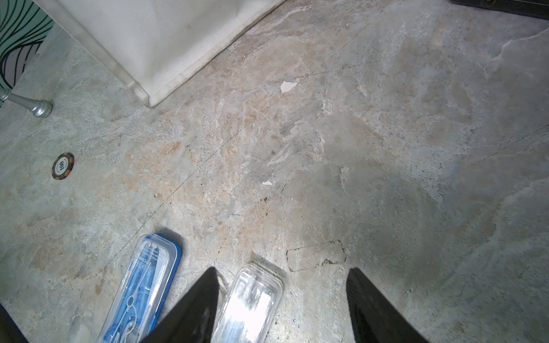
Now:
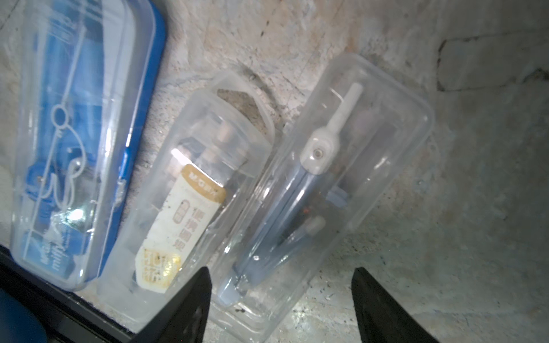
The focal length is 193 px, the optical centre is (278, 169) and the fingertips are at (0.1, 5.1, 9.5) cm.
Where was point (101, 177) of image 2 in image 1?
[140, 332]
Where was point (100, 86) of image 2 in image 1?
[150, 284]
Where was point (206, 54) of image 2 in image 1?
[196, 261]
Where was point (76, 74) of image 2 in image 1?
[143, 280]
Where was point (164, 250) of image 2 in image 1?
out of view
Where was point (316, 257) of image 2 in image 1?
out of view
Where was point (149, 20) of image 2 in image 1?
[175, 253]
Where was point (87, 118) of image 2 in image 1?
[141, 299]
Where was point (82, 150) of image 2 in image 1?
[135, 317]
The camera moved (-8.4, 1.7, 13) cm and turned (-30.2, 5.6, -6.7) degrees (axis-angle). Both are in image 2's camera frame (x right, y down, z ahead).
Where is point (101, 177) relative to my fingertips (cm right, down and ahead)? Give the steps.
Match in image 1: (140, 332)
Lens distortion: small, but non-square pixels can throw off triangulation
Estimated depth ≈ 9.8 cm
Right of the camera = (x - centre x) · depth / focal length = (101 - 278) · 9.8 / 193 = -9.0 cm
Down from the camera = (y - centre y) · depth / focal length = (177 - 169) · 9.8 / 193 = 0.4 cm
From the fingertips = (right, down, depth) - fingertips = (-9.0, 0.4, 9.8) - (0.1, 5.1, 9.5) = (-9.1, -4.7, 0.3) cm
Is that point where the fingertips would close? no
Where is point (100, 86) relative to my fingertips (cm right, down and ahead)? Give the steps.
Match in image 1: (150, 284)
Lens distortion: small, but non-square pixels can throw off triangulation
Estimated depth ≈ 8.5 cm
Right of the camera ≈ -7.9 cm
Down from the camera ≈ -3.5 cm
From the fingertips = (right, down, depth) - fingertips = (-7.9, -3.5, 8.5) - (0.1, 5.1, 9.5) = (-8.0, -8.6, -1.0) cm
Is that point where the fingertips would close? no
